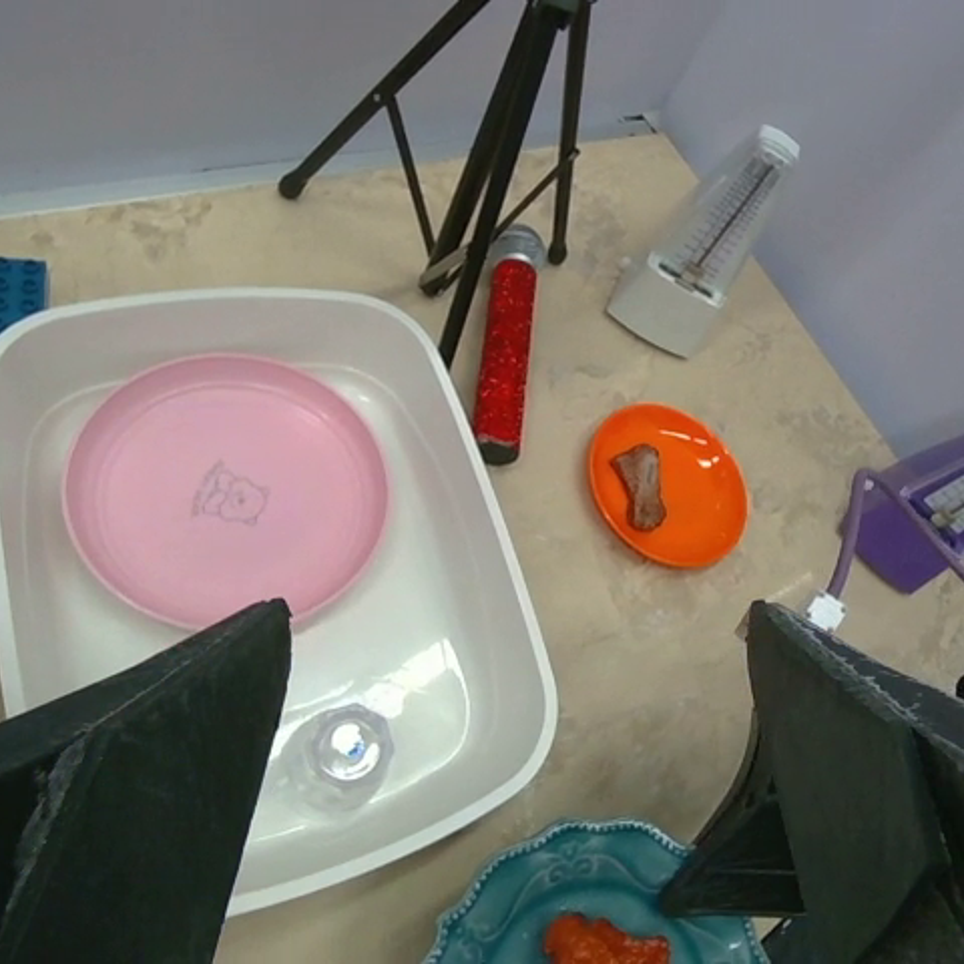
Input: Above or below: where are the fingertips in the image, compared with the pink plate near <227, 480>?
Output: In the image, the fingertips are below the pink plate near <227, 480>.
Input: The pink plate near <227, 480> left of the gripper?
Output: yes
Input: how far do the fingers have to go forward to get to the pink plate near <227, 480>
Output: 27.9 cm more.
